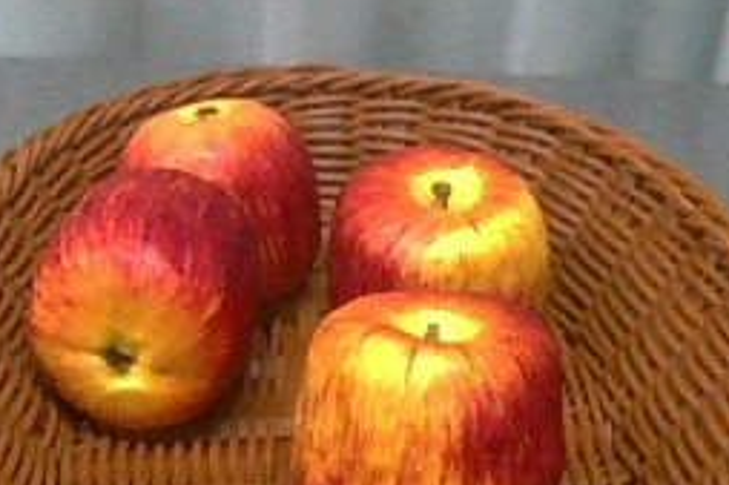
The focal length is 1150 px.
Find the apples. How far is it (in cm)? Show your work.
Pixel: (431, 429)
Endpoints: (294, 433), (563, 433)
Size in pixels = 563 - 294 = 269 px
Physical size: about 6.4 cm
Distance = focal length * physical size / size in pixels = 1150 * 6.4 / 269 = 27.4 cm
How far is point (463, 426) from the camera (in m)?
0.255
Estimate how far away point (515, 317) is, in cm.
28.0
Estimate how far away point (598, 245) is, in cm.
38.6
